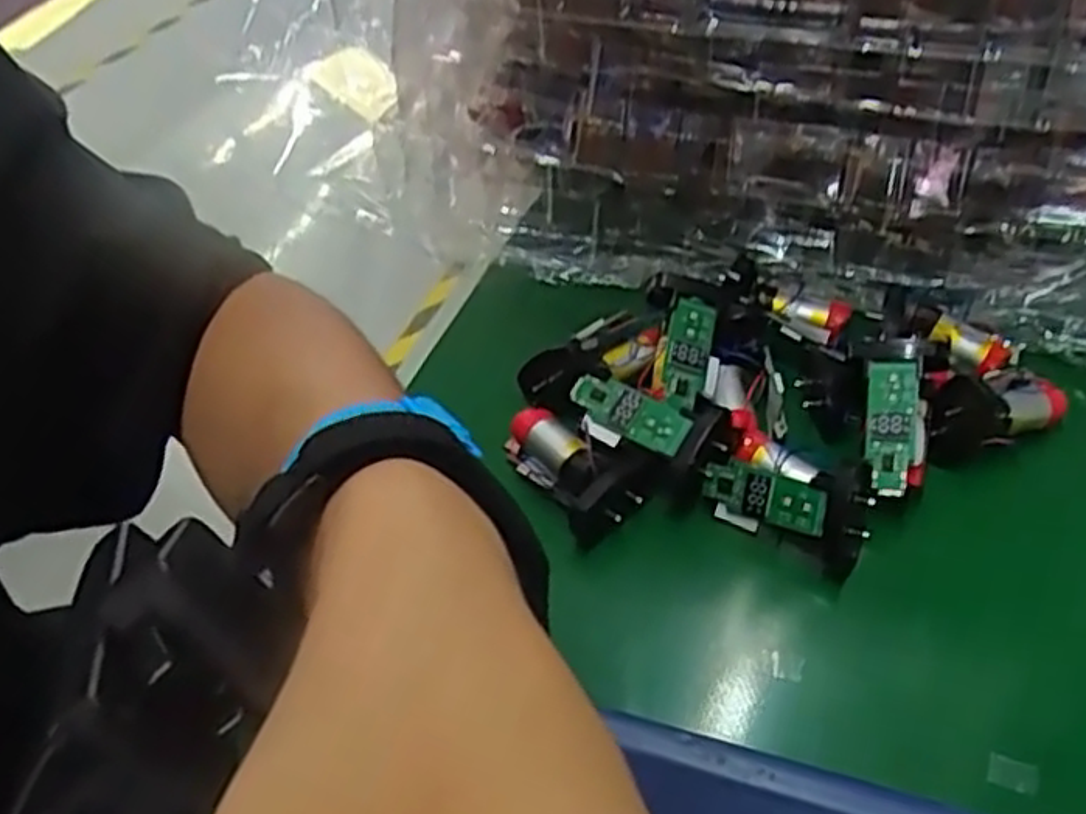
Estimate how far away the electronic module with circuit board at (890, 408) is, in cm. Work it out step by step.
Opposite edges: (894, 337), (894, 498)
Real span: about 5.1 cm
Apparent span = 498 - 337 = 161 px
Focal length: about 960 px
Distance from the camera = focal length * real span / apparent span = 960 * 5.1 / 161 = 30.4 cm
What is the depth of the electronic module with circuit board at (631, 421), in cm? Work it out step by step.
Opposite edges: (570, 393), (683, 442)
Real span: about 4.0 cm
Apparent span = sqrt((683 - 570)^2 + (442 - 393)^2) = 123 px
Distance from the camera = focal length * real span / apparent span = 960 * 4.0 / 123 = 31.2 cm
